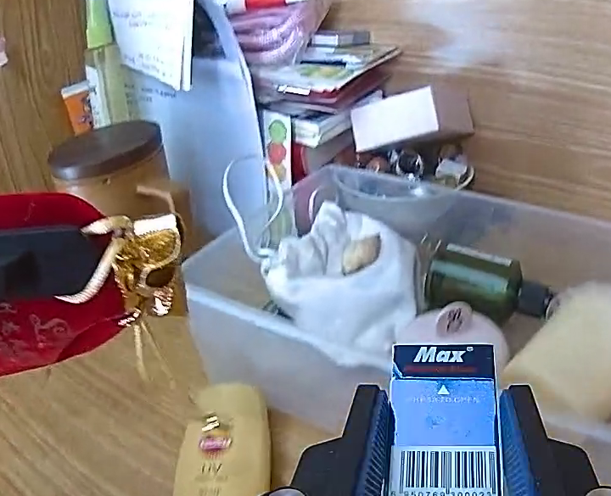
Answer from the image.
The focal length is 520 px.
camera range to point [129, 214] (millimetres)	350
point [134, 179] distance from viewpoint (millimetres)	343
measured depth of point [36, 88] (millimetres)	448
range to point [373, 108] (millimetres)	386
greater camera distance (point [550, 395], point [28, 390])	point [28, 390]
point [36, 88] → point [129, 214] length (millimetres)	218
